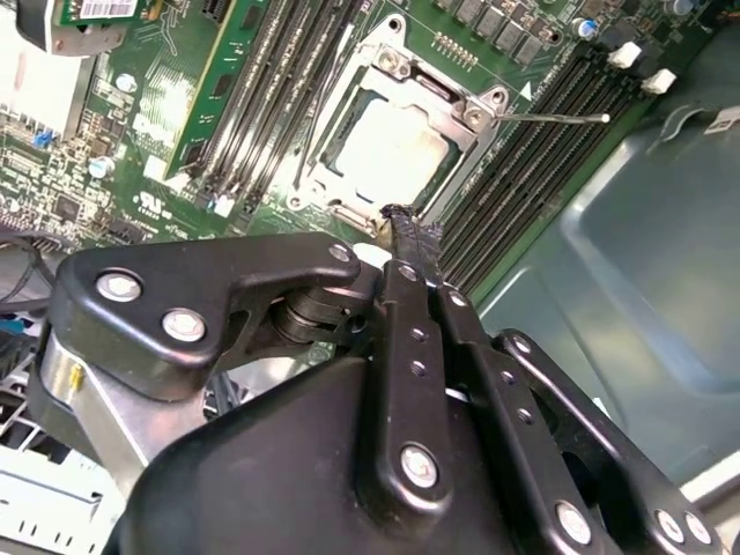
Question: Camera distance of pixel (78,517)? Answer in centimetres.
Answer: 24.2 cm

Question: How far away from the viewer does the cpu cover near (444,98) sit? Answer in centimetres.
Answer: 20.4 cm

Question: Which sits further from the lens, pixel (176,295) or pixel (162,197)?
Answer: pixel (162,197)

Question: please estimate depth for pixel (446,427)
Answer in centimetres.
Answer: 7.2 cm

